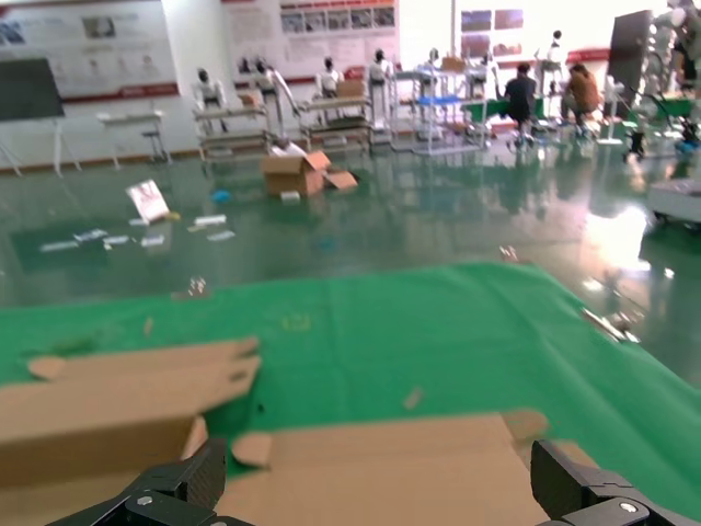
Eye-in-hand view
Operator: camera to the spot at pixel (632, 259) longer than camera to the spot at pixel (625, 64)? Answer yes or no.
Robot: no
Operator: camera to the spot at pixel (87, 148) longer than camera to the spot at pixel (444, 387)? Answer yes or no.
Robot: yes
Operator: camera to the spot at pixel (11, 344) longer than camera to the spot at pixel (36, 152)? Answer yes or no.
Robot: no
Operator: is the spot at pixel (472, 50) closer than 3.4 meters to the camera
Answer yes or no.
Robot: no
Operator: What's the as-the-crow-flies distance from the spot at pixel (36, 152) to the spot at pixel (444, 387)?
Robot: 7.61 meters
